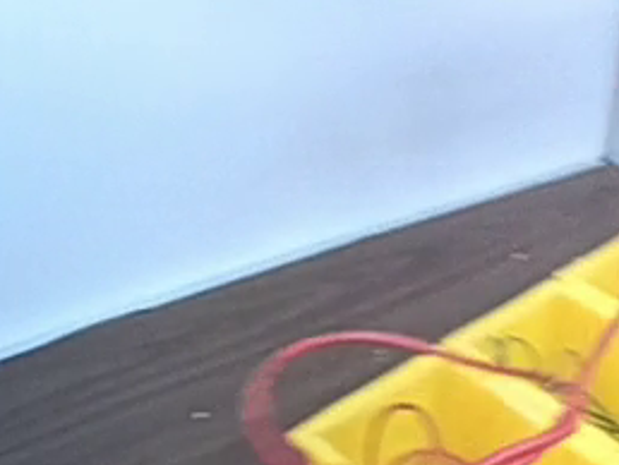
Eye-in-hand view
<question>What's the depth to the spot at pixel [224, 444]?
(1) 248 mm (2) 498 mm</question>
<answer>(2)</answer>
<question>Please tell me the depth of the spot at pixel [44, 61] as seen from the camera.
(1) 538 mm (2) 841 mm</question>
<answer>(1)</answer>
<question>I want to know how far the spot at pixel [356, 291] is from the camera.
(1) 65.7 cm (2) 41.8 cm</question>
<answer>(1)</answer>
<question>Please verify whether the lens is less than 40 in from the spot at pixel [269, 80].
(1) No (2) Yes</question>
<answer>(2)</answer>
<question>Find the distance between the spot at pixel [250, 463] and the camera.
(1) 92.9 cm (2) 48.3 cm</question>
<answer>(2)</answer>
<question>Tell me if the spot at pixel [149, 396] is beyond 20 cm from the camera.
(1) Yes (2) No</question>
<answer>(1)</answer>
